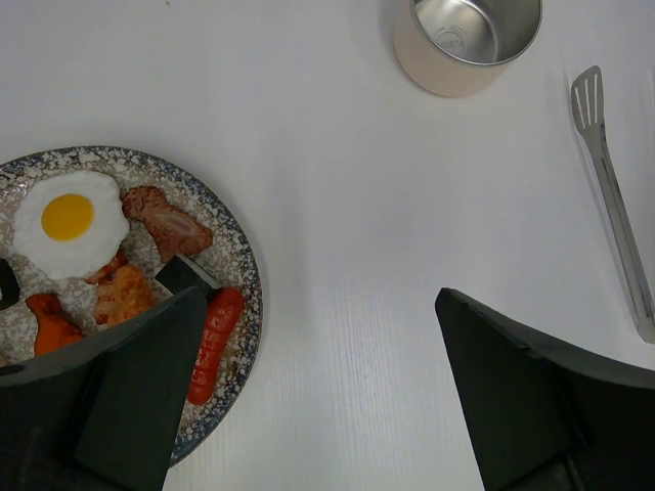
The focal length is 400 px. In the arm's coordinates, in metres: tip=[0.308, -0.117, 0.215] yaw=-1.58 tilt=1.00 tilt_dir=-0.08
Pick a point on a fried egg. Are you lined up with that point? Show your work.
Fried egg: pixel (72, 225)
Where the gripper would land if lowered straight down: (299, 302)
Offset right in the image ≈ -0.180 m
Offset up in the image ≈ 0.055 m
Image right, in the arm's axes = (cos(yaw), sin(yaw)) = (cos(-1.58), sin(-1.58)) = (-0.009, -1.000)
Image up, in the arm's axes = (-sin(yaw), cos(yaw)) = (1.000, -0.009)
Move = offset right * image right + offset up * image up = -0.180 * (-0.009, -1.000) + 0.055 * (1.000, -0.009) = (0.057, 0.180) m
Target = tip + move = (0.308, -0.117) + (0.057, 0.180) = (0.365, 0.063) m
Distance to move = sqrt(0.057^2 + 0.180^2) = 0.189 m
Lined up (within 0.02 m)? 0.189 >= 0.02, so no
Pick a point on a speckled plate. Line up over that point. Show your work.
Speckled plate: pixel (228, 260)
Where the gripper would land if lowered straight down: (299, 302)
Offset right in the image ≈ -0.060 m
Offset up in the image ≈ 0.033 m
Image right, in the arm's axes = (cos(yaw), sin(yaw)) = (cos(-1.58), sin(-1.58)) = (-0.009, -1.000)
Image up, in the arm's axes = (-sin(yaw), cos(yaw)) = (1.000, -0.009)
Move = offset right * image right + offset up * image up = -0.060 * (-0.009, -1.000) + 0.033 * (1.000, -0.009) = (0.034, 0.060) m
Target = tip + move = (0.308, -0.117) + (0.034, 0.060) = (0.342, -0.057) m
Distance to move = sqrt(0.034^2 + 0.060^2) = 0.069 m
Lined up to begin with (within 0.02 m)? 0.069 >= 0.02, so no
